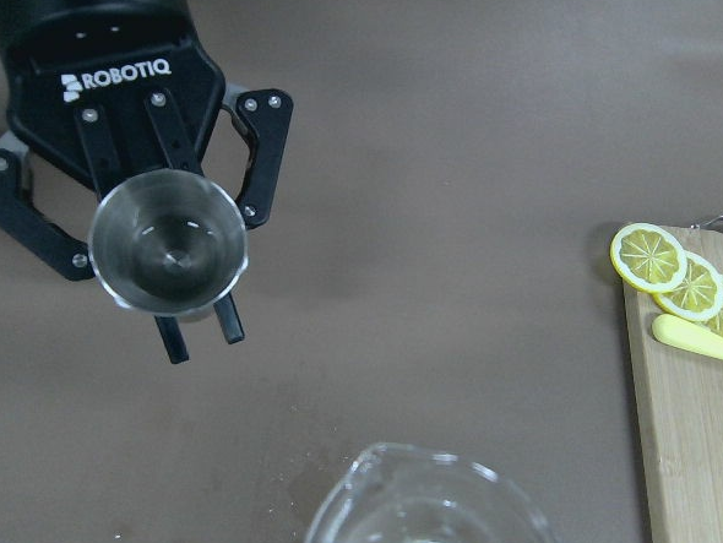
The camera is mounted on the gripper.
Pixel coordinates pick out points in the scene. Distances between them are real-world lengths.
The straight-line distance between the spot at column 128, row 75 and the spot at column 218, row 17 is 29.1 centimetres.
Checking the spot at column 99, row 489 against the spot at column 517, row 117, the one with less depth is the spot at column 99, row 489.
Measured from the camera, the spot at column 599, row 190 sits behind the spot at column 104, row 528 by 12.9 centimetres.
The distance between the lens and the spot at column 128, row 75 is 22.0 centimetres.
